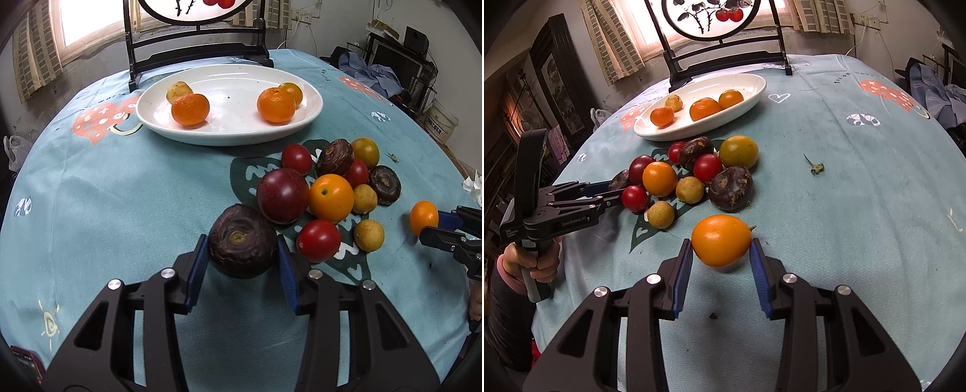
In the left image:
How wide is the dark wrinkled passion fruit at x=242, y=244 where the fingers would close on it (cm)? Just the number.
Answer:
4.3
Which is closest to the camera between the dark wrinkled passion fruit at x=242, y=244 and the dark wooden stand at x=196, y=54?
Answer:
dark wrinkled passion fruit
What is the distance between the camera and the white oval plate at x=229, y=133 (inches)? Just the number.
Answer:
5.8
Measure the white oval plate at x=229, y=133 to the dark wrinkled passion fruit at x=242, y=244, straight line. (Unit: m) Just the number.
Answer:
0.090
